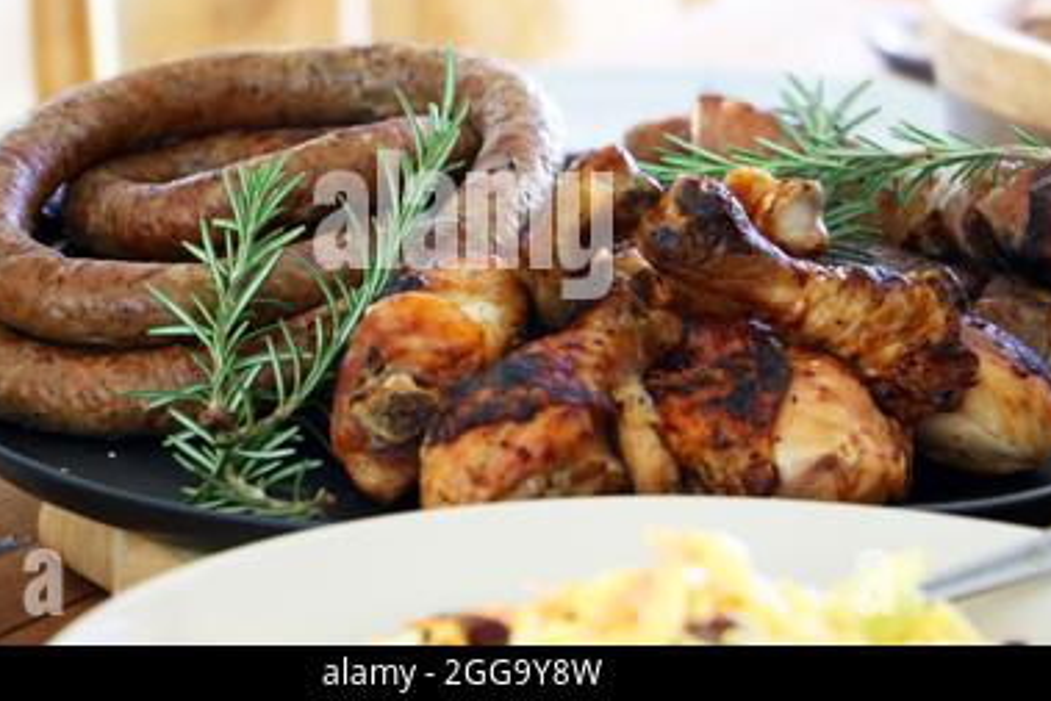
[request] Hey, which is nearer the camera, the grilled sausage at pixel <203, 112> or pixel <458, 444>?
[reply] pixel <458, 444>
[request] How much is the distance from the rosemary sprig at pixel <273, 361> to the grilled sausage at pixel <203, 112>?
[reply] approx. 18.3 cm
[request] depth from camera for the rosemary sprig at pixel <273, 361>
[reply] approx. 82.0 cm
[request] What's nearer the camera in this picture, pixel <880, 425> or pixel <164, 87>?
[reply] pixel <880, 425>
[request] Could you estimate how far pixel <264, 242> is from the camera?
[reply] approx. 86.2 cm
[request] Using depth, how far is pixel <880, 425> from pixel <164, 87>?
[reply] approx. 30.9 cm
